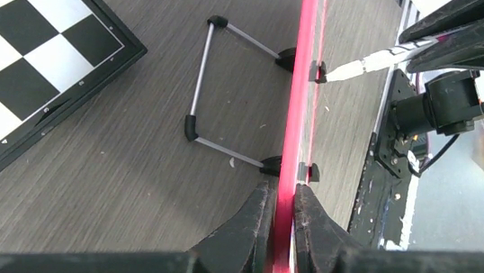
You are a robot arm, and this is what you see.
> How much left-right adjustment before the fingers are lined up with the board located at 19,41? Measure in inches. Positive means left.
7.8
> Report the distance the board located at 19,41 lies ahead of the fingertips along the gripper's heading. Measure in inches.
6.3
